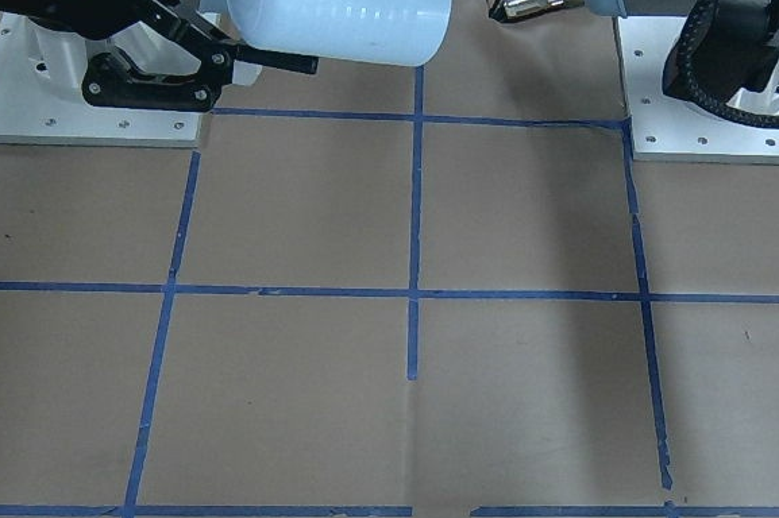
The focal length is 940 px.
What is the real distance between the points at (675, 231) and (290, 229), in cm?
41.6
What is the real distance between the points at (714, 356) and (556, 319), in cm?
16.3
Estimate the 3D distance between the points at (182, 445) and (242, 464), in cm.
6.0
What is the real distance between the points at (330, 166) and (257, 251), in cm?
13.5
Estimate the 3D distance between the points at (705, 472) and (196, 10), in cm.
61.8
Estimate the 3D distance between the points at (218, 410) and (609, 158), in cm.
51.9
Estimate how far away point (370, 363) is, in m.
0.925
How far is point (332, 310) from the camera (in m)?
0.955
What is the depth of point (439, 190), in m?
1.035
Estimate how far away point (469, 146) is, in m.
1.077
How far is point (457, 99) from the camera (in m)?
1.106
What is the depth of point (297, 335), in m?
0.939
